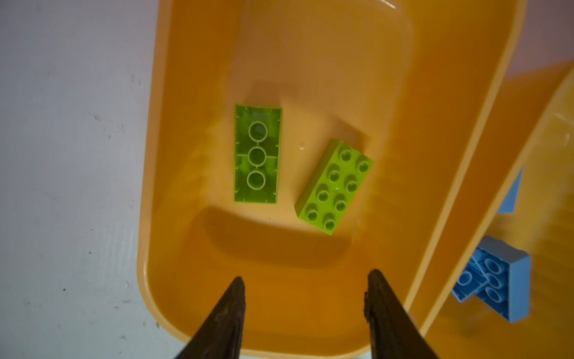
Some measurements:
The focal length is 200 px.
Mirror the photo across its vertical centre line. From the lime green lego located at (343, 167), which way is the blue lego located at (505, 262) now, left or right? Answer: left
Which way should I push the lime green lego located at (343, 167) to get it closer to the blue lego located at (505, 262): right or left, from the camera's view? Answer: right
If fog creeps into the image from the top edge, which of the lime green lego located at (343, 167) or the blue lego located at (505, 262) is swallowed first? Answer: the lime green lego
